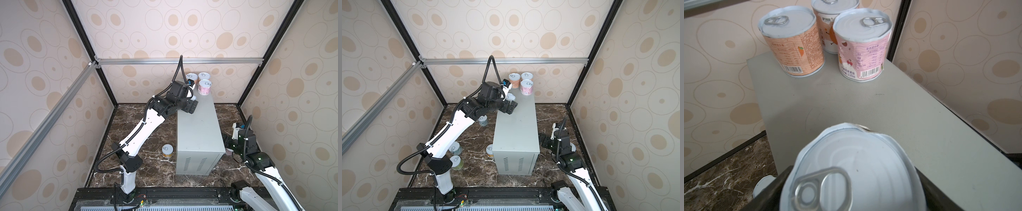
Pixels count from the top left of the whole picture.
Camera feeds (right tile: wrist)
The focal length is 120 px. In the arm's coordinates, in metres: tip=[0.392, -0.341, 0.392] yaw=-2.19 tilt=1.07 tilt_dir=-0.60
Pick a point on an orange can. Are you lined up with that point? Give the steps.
Orange can: pixel (792, 41)
Where the gripper would land if it went straight down: (851, 178)
Offset right in the image ≈ -0.070 m
Offset up in the image ≈ 0.132 m
Image right, in the arm's axes = (cos(yaw), sin(yaw)) = (cos(-2.19), sin(-2.19)) = (-0.580, -0.814)
Image up, in the arm's axes = (-sin(yaw), cos(yaw)) = (0.814, -0.580)
Move = offset right * image right + offset up * image up = -0.070 * (-0.580, -0.814) + 0.132 * (0.814, -0.580) = (0.148, -0.020) m
Target = tip + move = (0.392, -0.341) + (0.148, -0.020) = (0.540, -0.361) m
Distance to move = sqrt(0.148^2 + (-0.020)^2) = 0.149 m
Lined up (within 0.02 m)? 0.149 >= 0.02, so no
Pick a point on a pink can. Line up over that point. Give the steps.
Pink can: pixel (861, 46)
Where the gripper would land if it went straight down: (851, 178)
Offset right in the image ≈ 0.014 m
Offset up in the image ≈ 0.118 m
Image right, in the arm's axes = (cos(yaw), sin(yaw)) = (cos(-2.19), sin(-2.19)) = (-0.580, -0.814)
Image up, in the arm's axes = (-sin(yaw), cos(yaw)) = (0.814, -0.580)
Move = offset right * image right + offset up * image up = 0.014 * (-0.580, -0.814) + 0.118 * (0.814, -0.580) = (0.088, -0.080) m
Target = tip + move = (0.392, -0.341) + (0.088, -0.080) = (0.480, -0.421) m
Distance to move = sqrt(0.088^2 + (-0.080)^2) = 0.119 m
Lined up before moving (within 0.02 m)? 0.119 >= 0.02, so no
